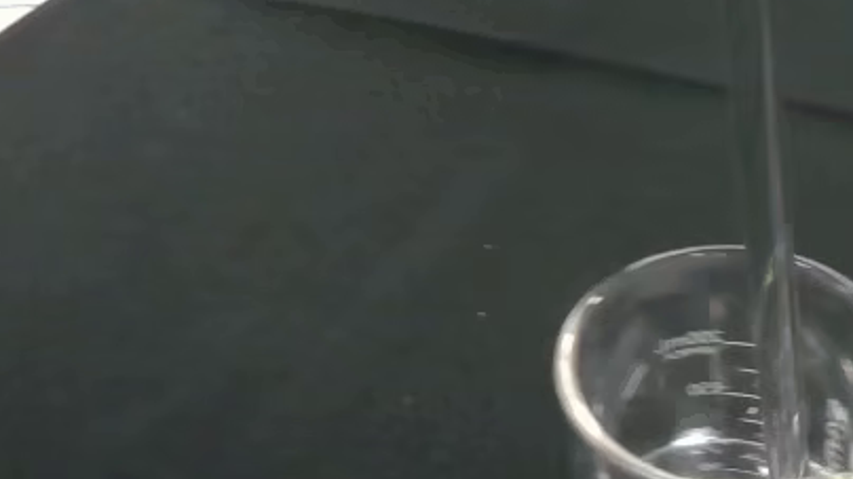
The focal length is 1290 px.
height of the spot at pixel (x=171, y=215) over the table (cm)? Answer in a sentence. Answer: Its height is 0.0 cm.
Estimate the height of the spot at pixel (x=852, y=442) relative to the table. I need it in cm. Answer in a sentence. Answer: Its height is 6.4 cm.
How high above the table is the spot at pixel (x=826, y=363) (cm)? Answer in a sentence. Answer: Its height is 7.5 cm.
